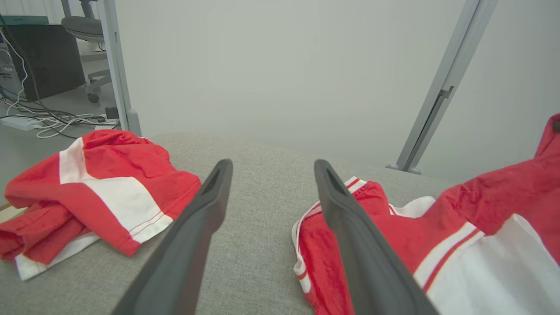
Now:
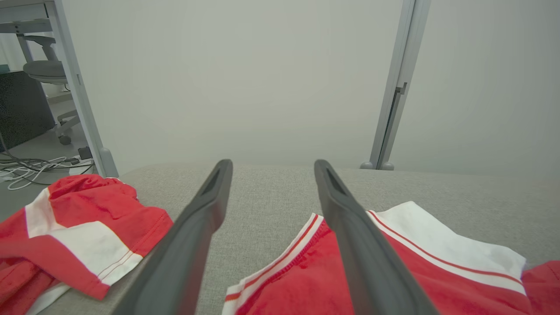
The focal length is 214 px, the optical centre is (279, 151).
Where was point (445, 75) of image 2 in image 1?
[496, 84]
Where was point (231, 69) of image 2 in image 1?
[269, 47]
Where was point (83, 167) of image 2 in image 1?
[109, 126]
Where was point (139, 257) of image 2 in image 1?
[169, 219]
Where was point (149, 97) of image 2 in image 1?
[183, 65]
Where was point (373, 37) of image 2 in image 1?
[427, 32]
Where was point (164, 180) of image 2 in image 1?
[193, 148]
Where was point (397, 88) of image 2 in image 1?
[441, 91]
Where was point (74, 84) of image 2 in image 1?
[110, 43]
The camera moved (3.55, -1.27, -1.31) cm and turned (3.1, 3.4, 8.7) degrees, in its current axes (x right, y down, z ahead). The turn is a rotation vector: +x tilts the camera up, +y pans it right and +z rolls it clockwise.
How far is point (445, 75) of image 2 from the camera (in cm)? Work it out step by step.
In image 1: (496, 84)
Lens distortion: too large to triangulate
Depth ≈ 58.5 cm
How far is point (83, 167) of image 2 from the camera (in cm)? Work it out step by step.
In image 1: (109, 126)
Lens distortion: too large to triangulate
Depth ≈ 108.3 cm
